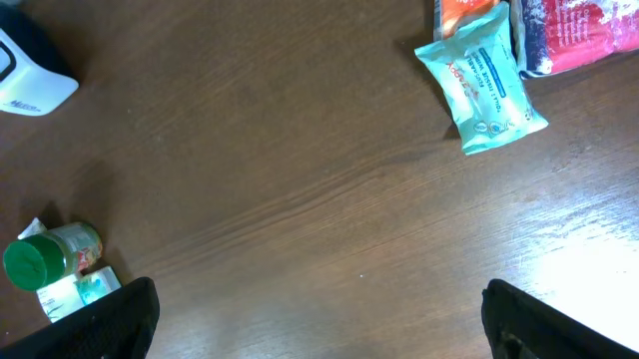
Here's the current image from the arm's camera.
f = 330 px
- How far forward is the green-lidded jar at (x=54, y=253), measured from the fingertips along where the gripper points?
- approximately 9.7 in
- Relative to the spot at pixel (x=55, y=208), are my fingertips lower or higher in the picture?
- lower
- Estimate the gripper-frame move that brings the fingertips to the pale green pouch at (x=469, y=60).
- right 5.3 in, then up 1.9 in, then forward 9.2 in
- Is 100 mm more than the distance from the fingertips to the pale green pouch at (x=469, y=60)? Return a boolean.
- false
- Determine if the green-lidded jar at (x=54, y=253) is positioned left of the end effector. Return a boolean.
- true
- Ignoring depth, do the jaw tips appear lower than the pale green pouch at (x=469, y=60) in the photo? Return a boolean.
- true
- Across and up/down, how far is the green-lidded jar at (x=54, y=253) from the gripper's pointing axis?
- left 12.8 in, then down 7.0 in
